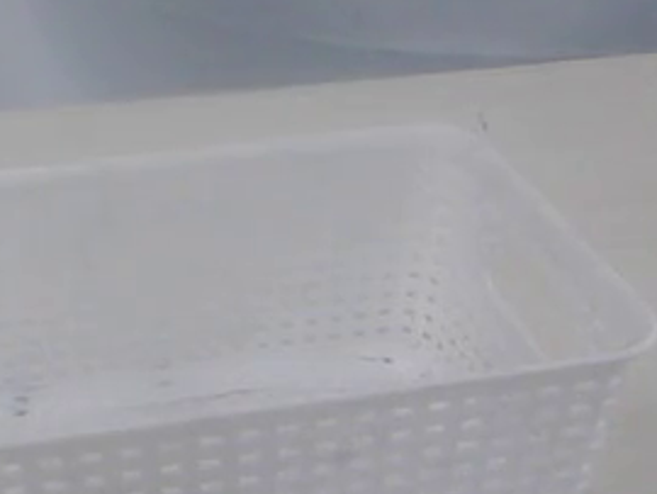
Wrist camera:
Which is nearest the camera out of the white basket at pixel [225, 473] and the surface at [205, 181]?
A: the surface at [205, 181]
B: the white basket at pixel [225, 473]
B
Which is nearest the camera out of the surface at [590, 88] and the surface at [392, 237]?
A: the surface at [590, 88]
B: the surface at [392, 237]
B
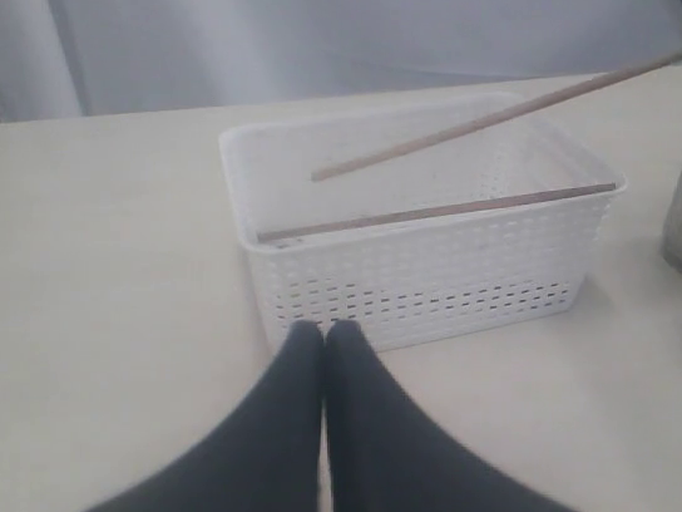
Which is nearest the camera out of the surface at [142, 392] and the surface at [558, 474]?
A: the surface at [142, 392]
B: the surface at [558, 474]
B
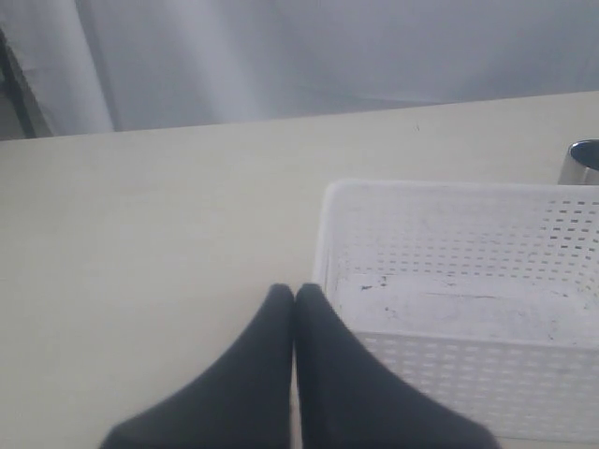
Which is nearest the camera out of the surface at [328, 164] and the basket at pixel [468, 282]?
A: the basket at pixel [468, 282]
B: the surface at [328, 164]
A
